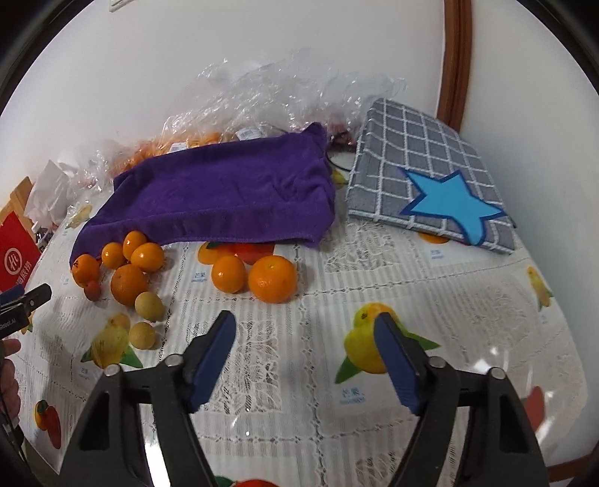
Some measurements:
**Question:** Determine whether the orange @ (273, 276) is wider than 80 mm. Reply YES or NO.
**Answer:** NO

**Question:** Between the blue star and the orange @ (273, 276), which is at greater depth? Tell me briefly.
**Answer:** The blue star, I'd say.

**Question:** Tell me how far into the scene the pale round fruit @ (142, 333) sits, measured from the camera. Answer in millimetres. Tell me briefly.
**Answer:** Somewhere near 148 mm.

